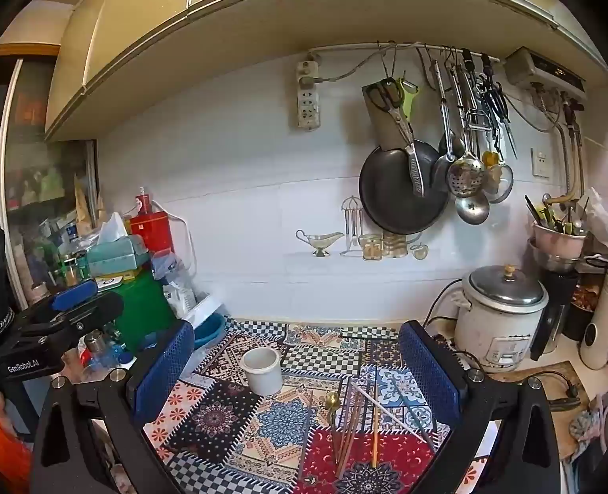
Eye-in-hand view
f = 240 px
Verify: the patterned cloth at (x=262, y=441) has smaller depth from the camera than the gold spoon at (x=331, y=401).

yes

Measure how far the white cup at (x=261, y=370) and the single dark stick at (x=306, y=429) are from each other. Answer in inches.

6.4in

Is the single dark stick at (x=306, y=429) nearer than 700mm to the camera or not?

yes

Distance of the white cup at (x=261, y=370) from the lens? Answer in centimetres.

47.0cm

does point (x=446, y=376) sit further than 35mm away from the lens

yes

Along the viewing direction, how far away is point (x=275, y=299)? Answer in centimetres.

75.9cm

